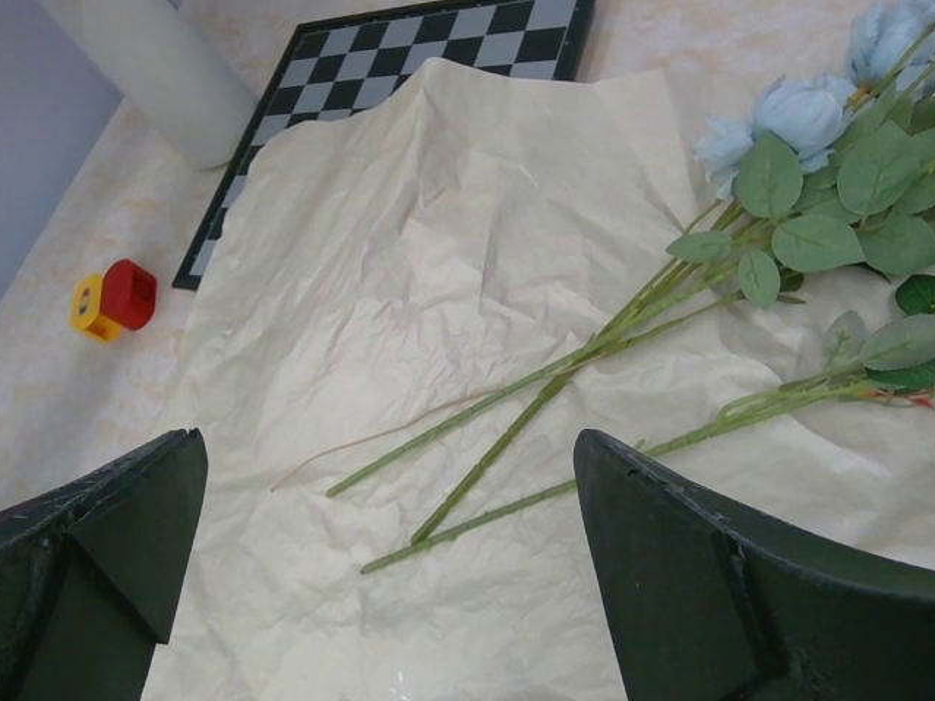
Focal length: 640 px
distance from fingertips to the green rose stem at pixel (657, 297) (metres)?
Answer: The fingertips are 0.282 metres from the green rose stem at pixel (657, 297).
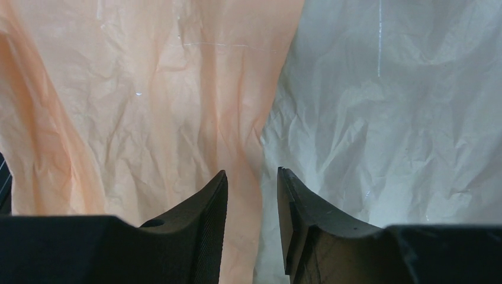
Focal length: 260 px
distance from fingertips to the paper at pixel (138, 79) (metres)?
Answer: The fingertips are 0.095 metres from the paper at pixel (138, 79).
